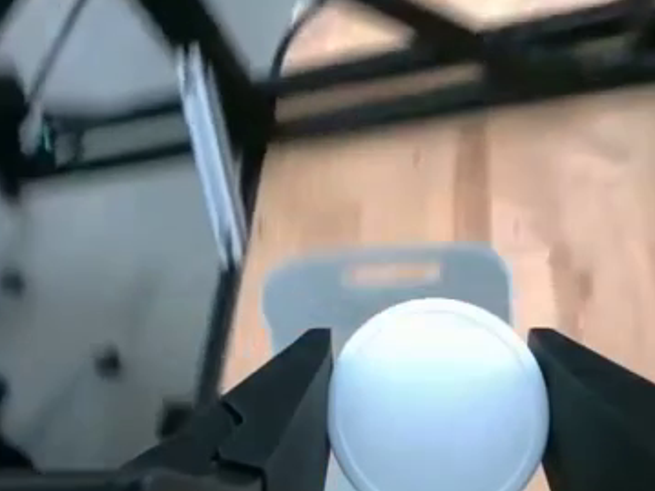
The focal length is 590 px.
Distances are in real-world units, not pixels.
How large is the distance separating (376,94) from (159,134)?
20.5 centimetres

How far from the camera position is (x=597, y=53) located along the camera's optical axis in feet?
1.341

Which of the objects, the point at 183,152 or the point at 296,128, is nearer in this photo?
the point at 296,128

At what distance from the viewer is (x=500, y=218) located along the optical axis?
0.392 m

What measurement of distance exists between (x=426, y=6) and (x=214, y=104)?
165 mm

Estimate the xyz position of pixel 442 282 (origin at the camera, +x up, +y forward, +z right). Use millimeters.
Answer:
(-18, 295, 58)

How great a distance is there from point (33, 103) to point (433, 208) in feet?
1.267

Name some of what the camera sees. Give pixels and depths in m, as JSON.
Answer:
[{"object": "cutting board", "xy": [384, 280], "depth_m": 0.311}, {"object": "cap", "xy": [440, 413], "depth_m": 0.090}]

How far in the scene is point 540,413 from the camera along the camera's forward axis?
0.292ft

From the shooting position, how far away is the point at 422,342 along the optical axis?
0.093 m

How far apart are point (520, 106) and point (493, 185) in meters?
0.074

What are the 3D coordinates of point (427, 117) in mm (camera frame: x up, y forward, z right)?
(100, 460, 79)

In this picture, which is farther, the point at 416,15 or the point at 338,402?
the point at 416,15

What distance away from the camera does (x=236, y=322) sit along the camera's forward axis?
425mm

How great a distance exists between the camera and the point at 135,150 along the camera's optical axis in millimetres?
549

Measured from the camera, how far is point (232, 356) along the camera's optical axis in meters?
0.410

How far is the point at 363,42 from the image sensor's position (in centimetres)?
50.8

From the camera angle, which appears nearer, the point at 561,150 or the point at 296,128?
the point at 561,150
